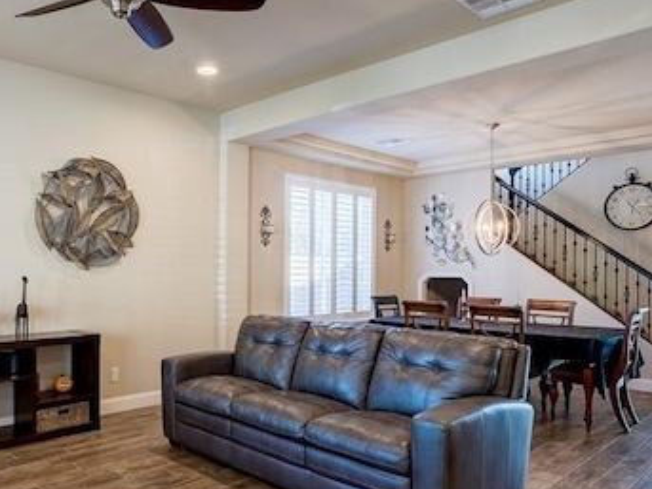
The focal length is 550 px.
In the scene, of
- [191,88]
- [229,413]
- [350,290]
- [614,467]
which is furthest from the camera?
[350,290]

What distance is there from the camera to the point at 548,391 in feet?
19.3

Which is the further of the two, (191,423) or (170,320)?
(170,320)

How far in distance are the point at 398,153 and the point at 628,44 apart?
14.3 feet

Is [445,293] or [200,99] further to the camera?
[445,293]

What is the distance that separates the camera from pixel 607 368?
18.2ft

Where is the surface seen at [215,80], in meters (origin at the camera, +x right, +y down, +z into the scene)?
(-1.02, -1.47, 4.93)

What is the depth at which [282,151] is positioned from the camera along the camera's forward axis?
6737 millimetres

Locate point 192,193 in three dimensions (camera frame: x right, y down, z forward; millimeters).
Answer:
(-1442, -545, 5710)

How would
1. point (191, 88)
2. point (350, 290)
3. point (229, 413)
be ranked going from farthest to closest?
1. point (350, 290)
2. point (191, 88)
3. point (229, 413)

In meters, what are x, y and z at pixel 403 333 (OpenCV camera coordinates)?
(0.47, 0.58, 3.63)

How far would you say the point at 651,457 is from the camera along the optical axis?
4404 millimetres

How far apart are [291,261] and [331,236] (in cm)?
93

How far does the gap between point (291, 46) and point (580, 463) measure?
3.70 m

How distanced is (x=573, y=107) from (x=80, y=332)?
5216 millimetres

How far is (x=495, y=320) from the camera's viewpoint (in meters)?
5.35

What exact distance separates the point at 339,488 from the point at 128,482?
54.8 inches

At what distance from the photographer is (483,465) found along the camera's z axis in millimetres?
2846

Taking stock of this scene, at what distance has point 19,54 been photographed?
13.5 ft

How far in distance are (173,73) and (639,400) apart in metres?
5.88

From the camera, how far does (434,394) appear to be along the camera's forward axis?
3.25 meters

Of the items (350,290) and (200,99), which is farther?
(350,290)

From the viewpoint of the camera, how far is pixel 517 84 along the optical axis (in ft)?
17.1
